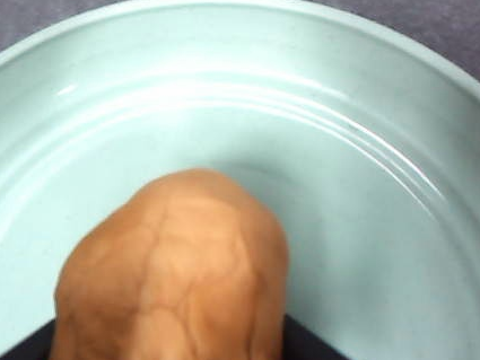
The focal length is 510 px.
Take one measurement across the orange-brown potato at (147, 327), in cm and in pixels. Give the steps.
Physical size ≈ 4.2 cm
Endpoints: (57, 325), (281, 330)
Size in the image = √((281 - 57)² + (330 - 325)²) = 224 px
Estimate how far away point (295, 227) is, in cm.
14.4
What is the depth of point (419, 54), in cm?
12.3
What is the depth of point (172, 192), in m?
0.100
